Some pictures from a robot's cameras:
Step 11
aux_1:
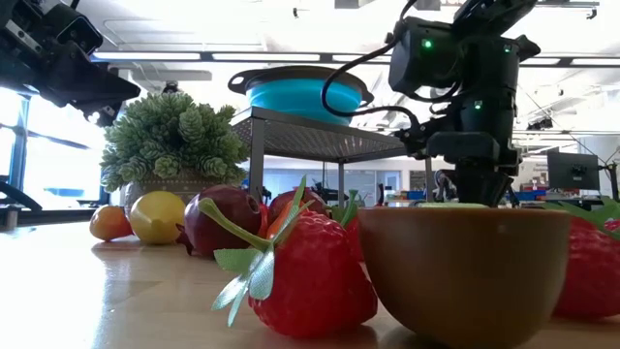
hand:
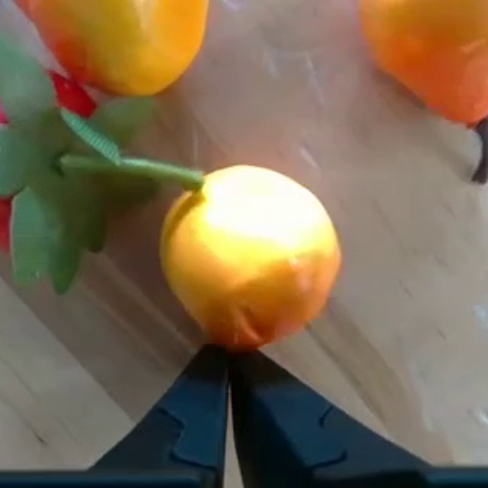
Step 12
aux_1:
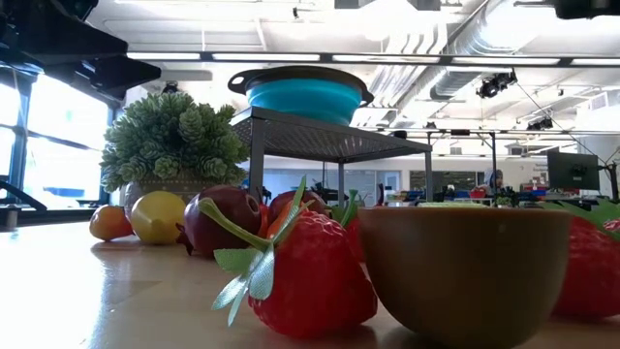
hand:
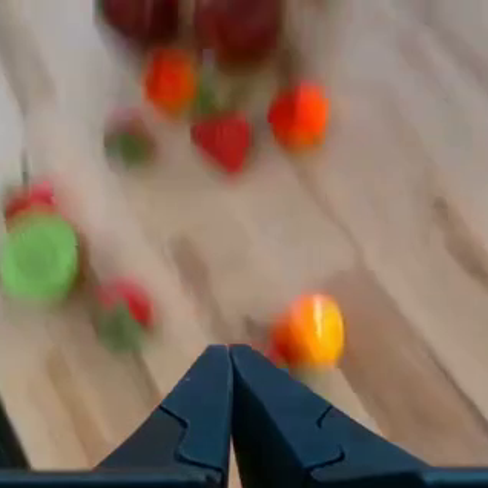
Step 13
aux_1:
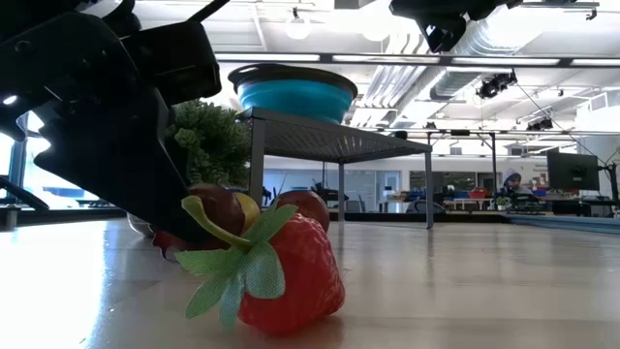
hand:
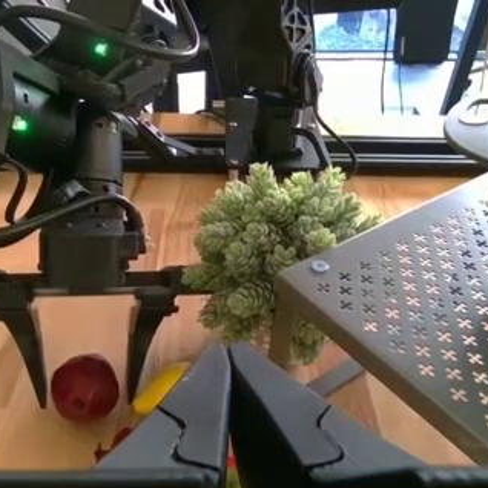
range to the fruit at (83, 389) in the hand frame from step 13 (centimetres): 33.2
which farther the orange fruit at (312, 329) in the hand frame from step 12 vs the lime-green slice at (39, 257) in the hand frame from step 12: lime-green slice
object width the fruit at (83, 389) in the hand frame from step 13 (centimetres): 4.5
